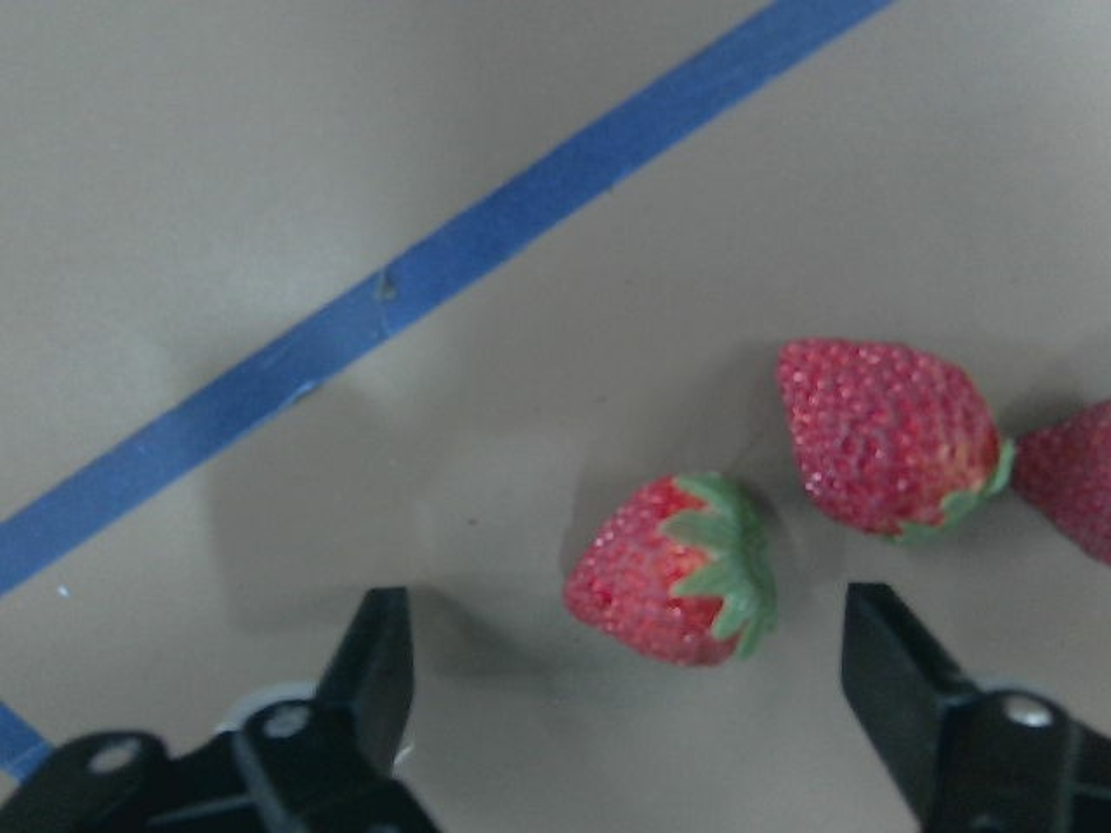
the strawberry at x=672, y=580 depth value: 125 mm
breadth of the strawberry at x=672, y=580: 31 mm
